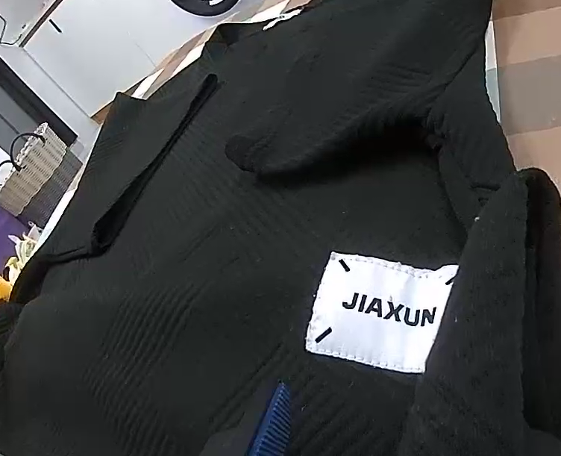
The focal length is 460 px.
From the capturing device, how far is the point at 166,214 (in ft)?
1.125

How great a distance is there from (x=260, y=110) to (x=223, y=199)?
0.316ft

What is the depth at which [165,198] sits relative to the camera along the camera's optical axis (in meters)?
0.364

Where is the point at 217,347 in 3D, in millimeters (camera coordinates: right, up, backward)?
(-31, -56, -214)

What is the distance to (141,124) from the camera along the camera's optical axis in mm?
549

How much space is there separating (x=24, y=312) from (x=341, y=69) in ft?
1.178

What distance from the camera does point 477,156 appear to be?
0.185 metres

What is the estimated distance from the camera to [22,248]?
1105 mm

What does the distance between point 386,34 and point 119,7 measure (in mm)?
2541

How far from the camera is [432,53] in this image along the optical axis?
0.254 meters

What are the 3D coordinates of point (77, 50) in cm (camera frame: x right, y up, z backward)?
(-138.7, 117.4, -266.7)

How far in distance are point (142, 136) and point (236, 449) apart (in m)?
0.475

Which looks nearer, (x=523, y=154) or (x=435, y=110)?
(x=523, y=154)

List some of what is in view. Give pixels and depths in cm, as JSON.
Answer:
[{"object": "sleeve", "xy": [503, 363], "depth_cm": 8.6}]

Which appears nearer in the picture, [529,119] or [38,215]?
[529,119]

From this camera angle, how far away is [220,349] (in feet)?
0.695

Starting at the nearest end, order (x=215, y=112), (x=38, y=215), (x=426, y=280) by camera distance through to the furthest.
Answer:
(x=426, y=280)
(x=215, y=112)
(x=38, y=215)

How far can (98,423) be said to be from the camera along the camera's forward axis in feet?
0.778
